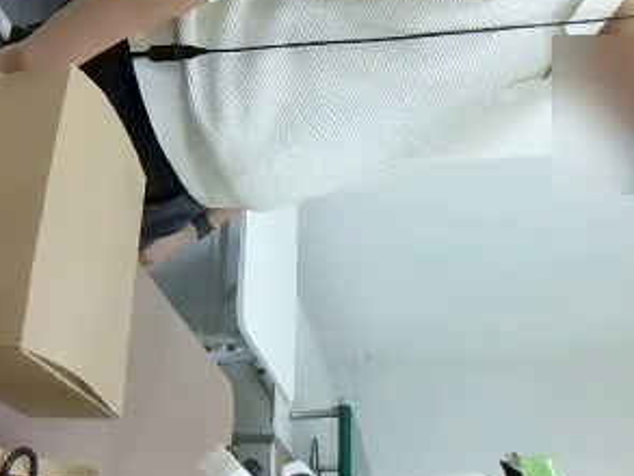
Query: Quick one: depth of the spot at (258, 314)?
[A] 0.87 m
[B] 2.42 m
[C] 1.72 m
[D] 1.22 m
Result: C
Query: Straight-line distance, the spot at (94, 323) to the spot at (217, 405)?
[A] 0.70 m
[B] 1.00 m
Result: A
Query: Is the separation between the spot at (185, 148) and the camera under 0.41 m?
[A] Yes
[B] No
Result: B
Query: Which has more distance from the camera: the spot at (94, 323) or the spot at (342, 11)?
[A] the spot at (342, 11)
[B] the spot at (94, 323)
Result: A
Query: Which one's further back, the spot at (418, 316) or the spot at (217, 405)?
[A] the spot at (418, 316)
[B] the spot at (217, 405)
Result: A
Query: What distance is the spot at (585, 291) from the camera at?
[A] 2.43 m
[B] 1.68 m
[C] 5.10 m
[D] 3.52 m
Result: D
